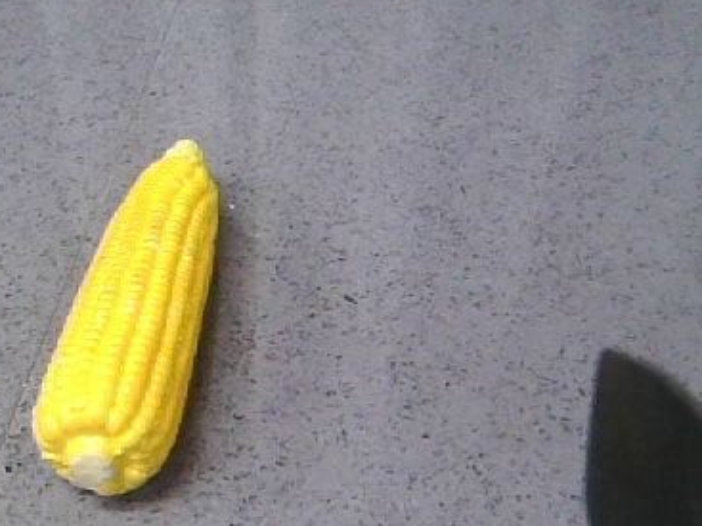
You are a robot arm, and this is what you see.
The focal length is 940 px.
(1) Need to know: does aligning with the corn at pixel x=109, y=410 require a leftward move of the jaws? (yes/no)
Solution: yes
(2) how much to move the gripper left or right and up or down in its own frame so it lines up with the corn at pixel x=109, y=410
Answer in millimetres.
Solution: 57 left and 98 down
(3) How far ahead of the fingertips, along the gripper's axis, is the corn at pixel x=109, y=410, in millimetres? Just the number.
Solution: 161
